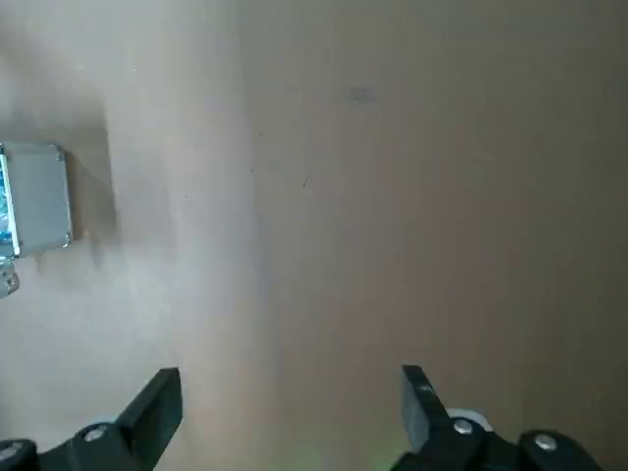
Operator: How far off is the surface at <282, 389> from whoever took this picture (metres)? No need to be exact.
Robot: 0.65m.
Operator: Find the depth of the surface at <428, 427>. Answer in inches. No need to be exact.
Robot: 4in.
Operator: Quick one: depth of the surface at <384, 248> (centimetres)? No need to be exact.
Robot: 60cm.
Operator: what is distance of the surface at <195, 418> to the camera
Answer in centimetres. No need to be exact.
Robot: 67cm.
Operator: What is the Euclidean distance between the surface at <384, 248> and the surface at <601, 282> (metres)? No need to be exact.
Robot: 0.34m.
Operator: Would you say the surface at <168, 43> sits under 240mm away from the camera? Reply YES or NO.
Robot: NO.
